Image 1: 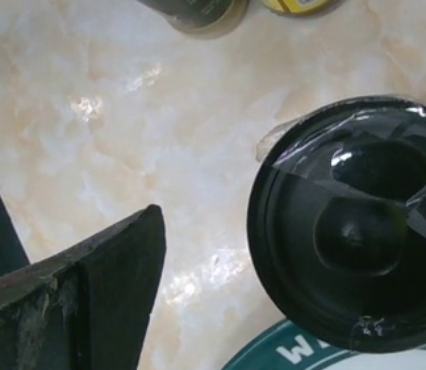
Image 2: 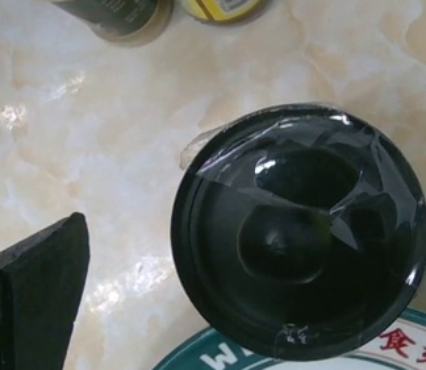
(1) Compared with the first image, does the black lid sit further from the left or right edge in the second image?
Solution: right
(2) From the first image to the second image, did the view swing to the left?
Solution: no
